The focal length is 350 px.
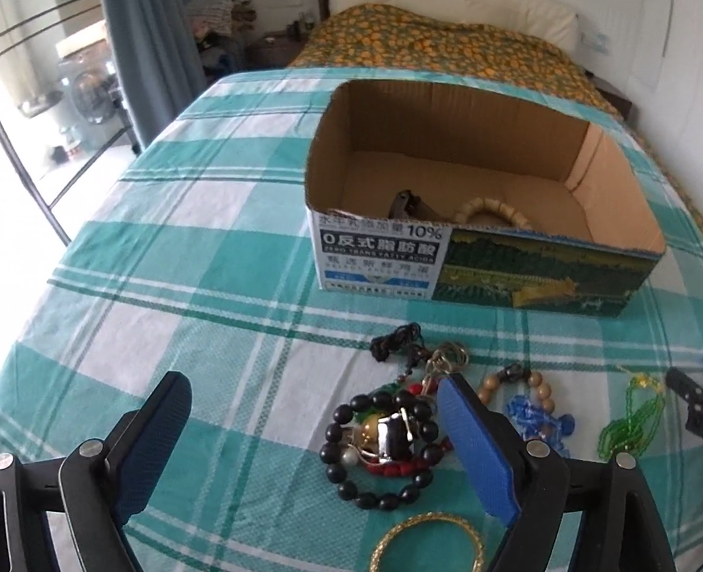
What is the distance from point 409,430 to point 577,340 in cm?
16.6

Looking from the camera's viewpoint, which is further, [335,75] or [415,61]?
[415,61]

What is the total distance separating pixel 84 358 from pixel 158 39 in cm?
170.2

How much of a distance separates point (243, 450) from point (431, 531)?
0.127 metres

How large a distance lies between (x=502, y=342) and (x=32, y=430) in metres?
0.389

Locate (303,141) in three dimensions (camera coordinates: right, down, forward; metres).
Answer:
(-0.057, -0.183, 0.409)

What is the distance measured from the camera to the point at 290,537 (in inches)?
6.31

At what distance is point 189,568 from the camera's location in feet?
0.459

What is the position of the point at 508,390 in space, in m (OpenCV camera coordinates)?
(0.112, 0.072, 0.217)

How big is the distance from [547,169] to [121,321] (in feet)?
1.566

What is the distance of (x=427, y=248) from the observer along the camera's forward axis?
0.216 m

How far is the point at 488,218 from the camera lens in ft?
1.025

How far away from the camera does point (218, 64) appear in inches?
66.90

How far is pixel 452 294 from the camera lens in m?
0.252

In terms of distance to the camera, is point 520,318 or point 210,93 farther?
point 210,93

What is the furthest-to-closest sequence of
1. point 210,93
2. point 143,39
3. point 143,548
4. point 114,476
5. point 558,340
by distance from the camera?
point 143,39 > point 210,93 > point 558,340 > point 143,548 > point 114,476

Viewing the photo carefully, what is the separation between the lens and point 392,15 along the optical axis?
1539mm

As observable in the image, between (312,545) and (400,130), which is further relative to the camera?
(400,130)

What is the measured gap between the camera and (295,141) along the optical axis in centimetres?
40.9

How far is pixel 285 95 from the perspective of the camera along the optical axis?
1.689 feet

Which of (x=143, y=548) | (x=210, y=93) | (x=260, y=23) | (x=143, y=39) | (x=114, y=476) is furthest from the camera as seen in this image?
(x=260, y=23)

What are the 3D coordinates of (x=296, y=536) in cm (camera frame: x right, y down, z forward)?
(-2.8, 14.6, 16.1)

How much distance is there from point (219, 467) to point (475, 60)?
2039 millimetres
